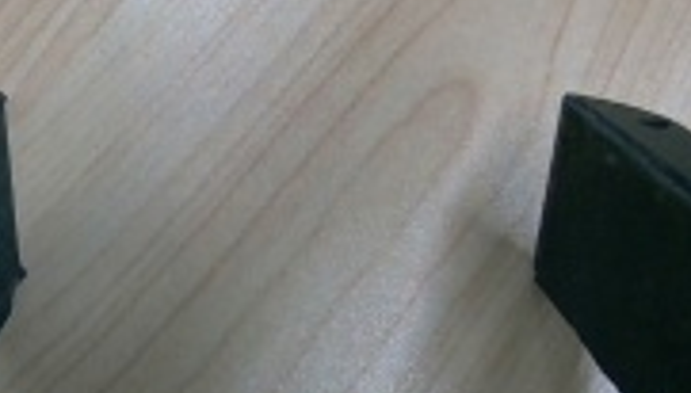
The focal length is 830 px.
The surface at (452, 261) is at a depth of 10.9 centimeters.
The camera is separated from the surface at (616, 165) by 8.6 centimeters.
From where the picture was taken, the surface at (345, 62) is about 11.9 centimeters away.
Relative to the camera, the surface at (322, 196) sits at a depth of 11.0 centimeters.
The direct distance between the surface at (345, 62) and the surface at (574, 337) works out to 4.7 centimeters.
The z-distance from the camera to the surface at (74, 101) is 11.0 centimeters.
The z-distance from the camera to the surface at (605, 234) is 8.8 centimeters.
